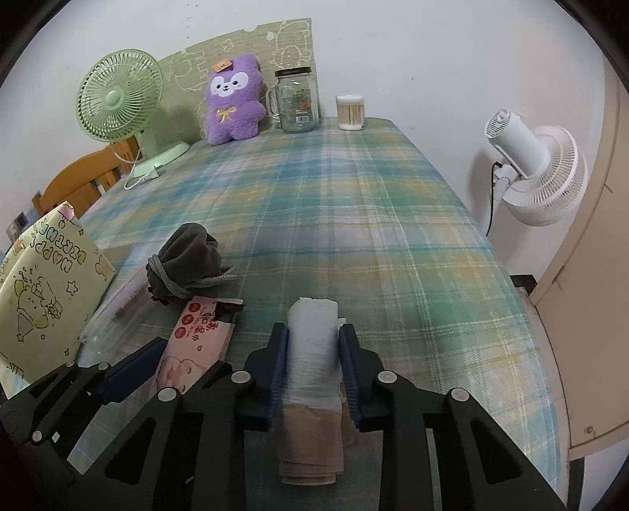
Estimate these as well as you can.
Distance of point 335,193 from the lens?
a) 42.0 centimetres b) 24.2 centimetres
b)
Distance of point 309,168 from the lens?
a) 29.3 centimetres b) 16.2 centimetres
a)
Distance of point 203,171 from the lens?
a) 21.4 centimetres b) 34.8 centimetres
b)
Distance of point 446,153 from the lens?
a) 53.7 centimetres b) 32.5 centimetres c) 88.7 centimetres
a)
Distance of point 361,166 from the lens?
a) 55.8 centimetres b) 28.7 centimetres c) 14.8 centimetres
b)
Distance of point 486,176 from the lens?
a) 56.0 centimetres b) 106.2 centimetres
a)
